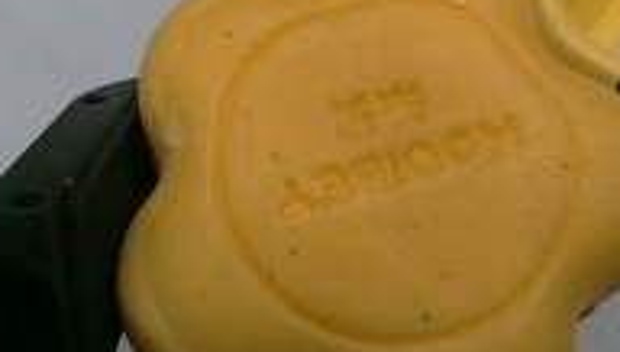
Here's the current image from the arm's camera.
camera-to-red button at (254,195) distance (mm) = no red button in this image
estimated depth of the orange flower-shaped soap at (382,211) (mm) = 65
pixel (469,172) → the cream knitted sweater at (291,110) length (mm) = cream knitted sweater not found
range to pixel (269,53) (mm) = 68
